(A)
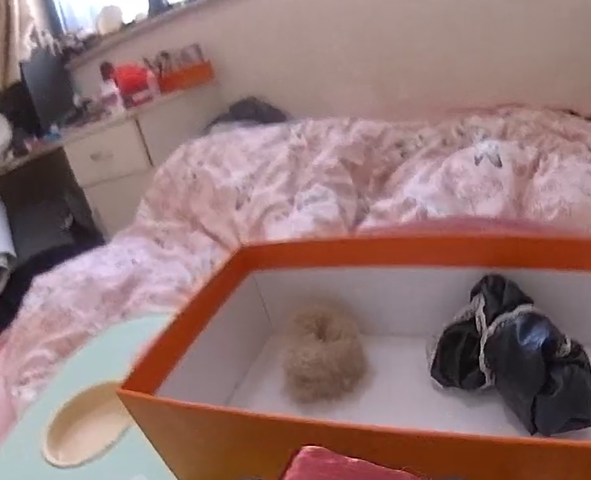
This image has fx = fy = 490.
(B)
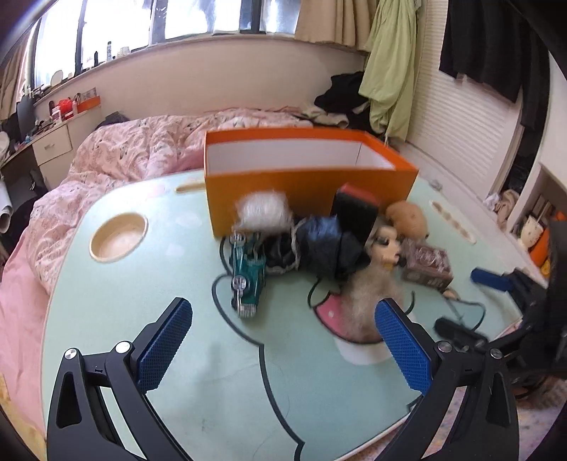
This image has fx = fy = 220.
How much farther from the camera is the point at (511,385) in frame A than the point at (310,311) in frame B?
29 mm
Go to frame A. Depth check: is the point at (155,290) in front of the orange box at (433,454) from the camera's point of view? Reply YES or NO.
NO
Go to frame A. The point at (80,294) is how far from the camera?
706 mm
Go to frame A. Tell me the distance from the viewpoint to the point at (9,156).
1755 mm
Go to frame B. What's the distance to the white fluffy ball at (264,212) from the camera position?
158 mm
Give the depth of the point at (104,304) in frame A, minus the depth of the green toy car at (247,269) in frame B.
564 mm
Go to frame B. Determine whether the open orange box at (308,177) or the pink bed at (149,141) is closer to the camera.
The open orange box
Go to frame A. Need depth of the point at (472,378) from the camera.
214 mm
